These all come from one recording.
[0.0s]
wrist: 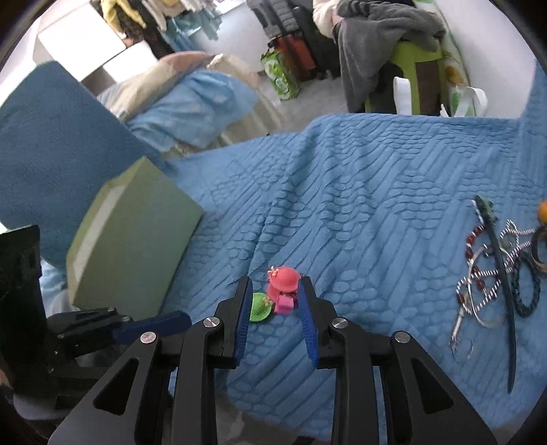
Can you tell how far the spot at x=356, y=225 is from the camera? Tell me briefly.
About 168 millimeters from the camera.

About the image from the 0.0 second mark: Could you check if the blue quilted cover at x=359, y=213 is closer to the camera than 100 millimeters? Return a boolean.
false

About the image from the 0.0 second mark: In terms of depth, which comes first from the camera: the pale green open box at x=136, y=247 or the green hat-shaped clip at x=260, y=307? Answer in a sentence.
That's the green hat-shaped clip.

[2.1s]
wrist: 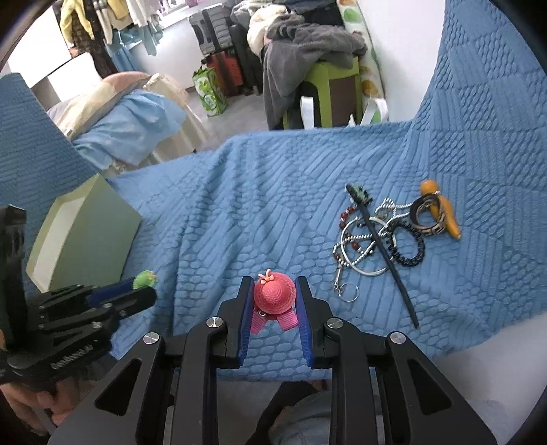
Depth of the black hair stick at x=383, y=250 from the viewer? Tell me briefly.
Somewhere near 195 millimeters.

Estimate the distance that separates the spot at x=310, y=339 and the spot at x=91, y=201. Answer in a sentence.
That's roughly 289 millimeters.

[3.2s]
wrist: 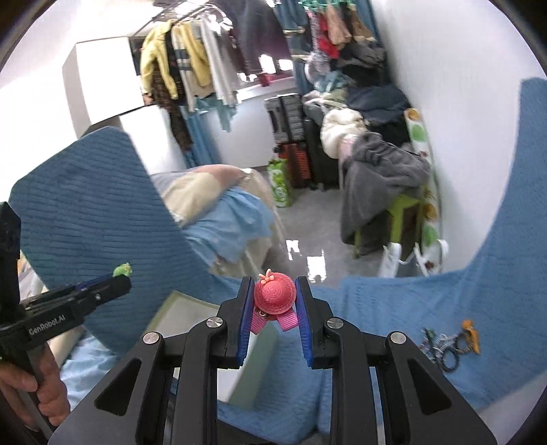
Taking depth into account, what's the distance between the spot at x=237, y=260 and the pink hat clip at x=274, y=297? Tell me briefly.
Straight line: 646 millimeters.

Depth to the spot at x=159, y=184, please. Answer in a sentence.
Its depth is about 614 millimeters.

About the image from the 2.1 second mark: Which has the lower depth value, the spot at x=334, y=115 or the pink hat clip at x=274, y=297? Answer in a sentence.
The pink hat clip at x=274, y=297 is nearer.

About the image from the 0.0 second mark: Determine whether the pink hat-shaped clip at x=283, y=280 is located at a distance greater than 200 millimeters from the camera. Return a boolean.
false

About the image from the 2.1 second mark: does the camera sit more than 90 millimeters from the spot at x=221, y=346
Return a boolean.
false

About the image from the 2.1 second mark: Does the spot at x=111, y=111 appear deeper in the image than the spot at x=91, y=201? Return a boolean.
true

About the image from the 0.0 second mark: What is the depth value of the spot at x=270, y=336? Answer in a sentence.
I'd say 151 millimeters.

